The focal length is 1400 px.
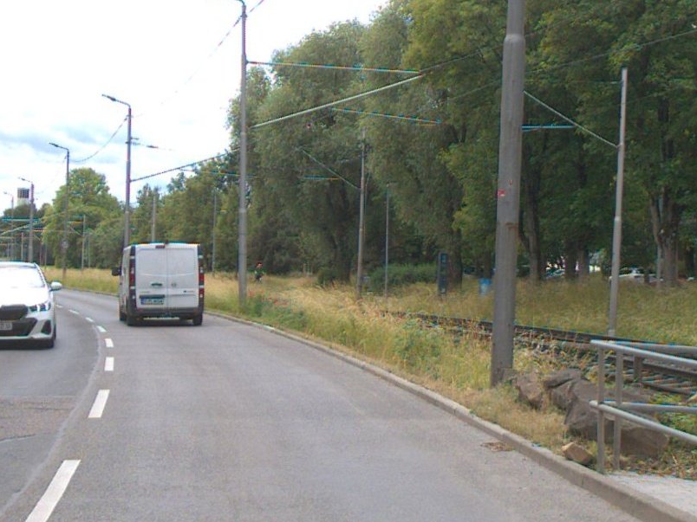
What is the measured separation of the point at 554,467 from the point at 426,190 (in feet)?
212

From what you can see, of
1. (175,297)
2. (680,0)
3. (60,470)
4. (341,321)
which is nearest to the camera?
(60,470)

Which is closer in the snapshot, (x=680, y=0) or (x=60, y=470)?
(x=60, y=470)

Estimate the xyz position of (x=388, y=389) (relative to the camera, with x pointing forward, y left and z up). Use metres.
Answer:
(16.70, -0.48, -1.47)

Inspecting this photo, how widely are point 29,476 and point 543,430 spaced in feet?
13.6

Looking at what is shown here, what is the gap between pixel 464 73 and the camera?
5979 cm

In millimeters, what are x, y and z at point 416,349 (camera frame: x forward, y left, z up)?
(20335, -989, -1216)

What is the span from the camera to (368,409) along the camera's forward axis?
14.6 meters

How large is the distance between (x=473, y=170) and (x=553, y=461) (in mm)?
49704

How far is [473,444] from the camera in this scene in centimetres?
1160

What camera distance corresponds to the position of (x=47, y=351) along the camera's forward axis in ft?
80.8

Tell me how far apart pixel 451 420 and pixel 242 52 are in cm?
2755

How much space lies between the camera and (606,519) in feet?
27.9

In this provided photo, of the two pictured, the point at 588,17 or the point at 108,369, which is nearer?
the point at 108,369

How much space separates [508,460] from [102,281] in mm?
63658

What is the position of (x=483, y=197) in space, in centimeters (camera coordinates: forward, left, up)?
(5858, -562, 253)

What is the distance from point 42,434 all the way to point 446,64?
161ft

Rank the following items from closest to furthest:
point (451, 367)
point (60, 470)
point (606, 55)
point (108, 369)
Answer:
point (60, 470) → point (451, 367) → point (108, 369) → point (606, 55)

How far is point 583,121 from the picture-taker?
167 ft

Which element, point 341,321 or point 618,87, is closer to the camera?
point 341,321

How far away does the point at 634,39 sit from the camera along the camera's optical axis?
146 feet

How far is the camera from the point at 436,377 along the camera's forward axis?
18.7 metres

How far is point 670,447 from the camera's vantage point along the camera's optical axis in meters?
10.6
